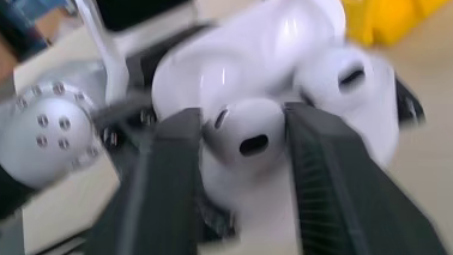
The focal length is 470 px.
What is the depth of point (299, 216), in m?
0.082
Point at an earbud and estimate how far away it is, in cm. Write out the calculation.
Pixel: (334, 79)
Edge pixels: (298, 95), (372, 67)
Apparent span = sqrt((372 - 298)**2 + (95 - 67)**2) = 79 px
Real span ~ 1.9 cm
Depth = focal length * real span / apparent span = 470 * 1.9 / 79 = 11.3 cm
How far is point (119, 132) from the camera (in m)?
0.165
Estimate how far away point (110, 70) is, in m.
0.193
